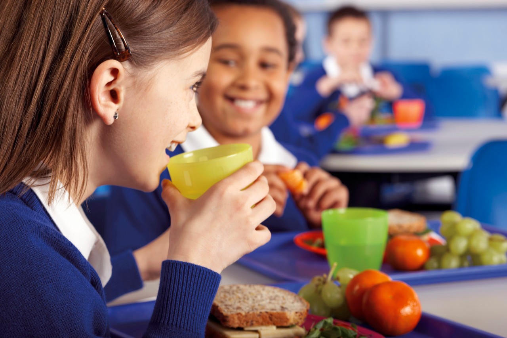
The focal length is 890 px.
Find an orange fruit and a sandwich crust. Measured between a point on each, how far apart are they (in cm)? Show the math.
Orange fruit: pixel (392, 308), depth ≈ 91.4 cm
Sandwich crust: pixel (258, 306), depth ≈ 91.5 cm
Difference across the image ≈ 13.7 cm
Depth difference = 91.5 - 91.4 = 0.1 cm
Total distance = sqrt(difference across the image^2 + depth difference^2) = sqrt(13.7^2 + 0.1^2) = 13.7 cm
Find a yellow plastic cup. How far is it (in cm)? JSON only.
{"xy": [206, 167], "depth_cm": 90.8}
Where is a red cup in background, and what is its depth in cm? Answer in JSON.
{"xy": [408, 113], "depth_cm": 234.1}
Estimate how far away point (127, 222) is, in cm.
137.3
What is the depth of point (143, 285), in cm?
108.9
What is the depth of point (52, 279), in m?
0.823
